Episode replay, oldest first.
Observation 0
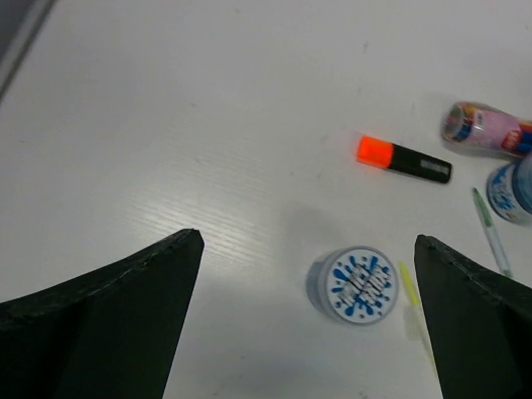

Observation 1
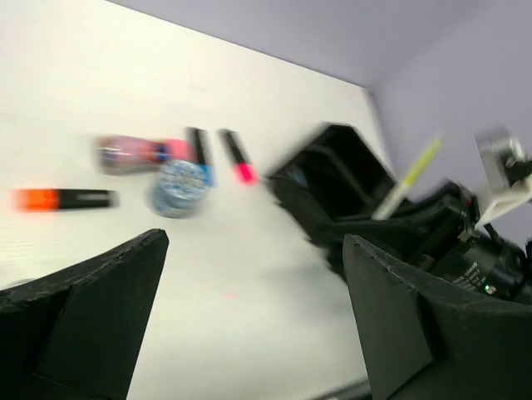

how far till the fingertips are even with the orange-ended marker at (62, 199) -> ~17.7 cm
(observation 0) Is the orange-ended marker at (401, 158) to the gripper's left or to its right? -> right
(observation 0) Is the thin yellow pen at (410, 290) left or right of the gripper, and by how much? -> right: 9.4 cm
